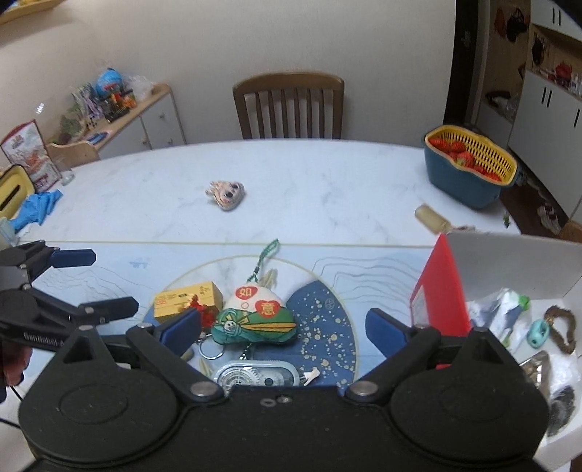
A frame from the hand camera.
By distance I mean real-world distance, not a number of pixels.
Query: Based on this photo, what's the distance between the spot at [151, 215] and the spot at [292, 254]? Tell me briefly.
Result: The distance is about 26.2 cm.
Query: Based on this photo, what's the distance between the spot at [190, 373] and the spot at [411, 353]? Tell me briefly.
Result: The distance is about 6.3 cm.
Query: Based on this photo, what's the distance between the spot at [135, 357] and the spot at [102, 138]? Tell me briefly.
Result: The distance is about 92.7 cm.
Query: Which sits closer to the camera, the spot at [102, 138] or the spot at [151, 215], in this frame? Tell me briefly.
Result: The spot at [151, 215], it seems.
Query: From where the camera is, is the spot at [190, 373] the more distant one compared to the spot at [292, 254]? Write 1 for yes and 0 for no.
Result: 0
Query: Please tell me whether the spot at [411, 353] or the spot at [465, 66] is farther from the camera. Tell me briefly.
Result: The spot at [465, 66] is further away.
Query: What's the z-distance of the spot at [135, 357] from the camera? Tell me briefly.
Result: That's 7.5 cm.
